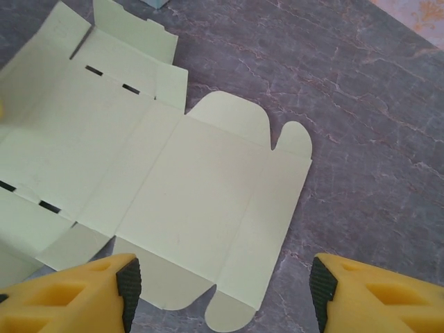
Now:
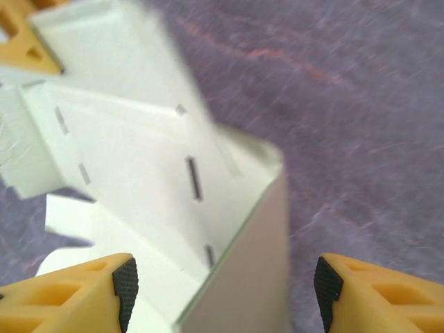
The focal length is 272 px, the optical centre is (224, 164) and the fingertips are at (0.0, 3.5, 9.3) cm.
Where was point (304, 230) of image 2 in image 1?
[274, 277]
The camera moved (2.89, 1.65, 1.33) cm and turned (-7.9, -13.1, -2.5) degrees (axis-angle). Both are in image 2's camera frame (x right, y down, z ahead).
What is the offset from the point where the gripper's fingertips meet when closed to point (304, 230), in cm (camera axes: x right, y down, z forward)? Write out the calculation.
Same point in image 1: (274, 277)
Lens distortion: small
Without the rotation = (274, 277) rotated by (7.9, 13.1, 2.5) degrees = (334, 244)
Parallax in x = 334 - 304 = 30 px
Pixels from centre = 334 - 224 = 110 px
Depth = (focal length * move right - pixels from centre * move ahead) / parallax = (272 * 2.89 - 110 * 1.33) / 30 = (786.08 - 146.3) / 30 = 639.78 / 30 = 21.3 cm
Right of the camera = (x - centre x) * depth / focal length = (304 - 224) * 21.3 / 272 = 6.3 cm
Down from the camera = (y - centre y) * depth / focal length = (230 - 164) * 21.3 / 272 = 5.2 cm
From the fingertips = (right, down, depth) - fingertips = (6.3, 5.2, 21.3) - (0.0, 3.5, 9.3) = (6.3, 1.7, 12.0) cm
Is that point where the fingertips would close? no
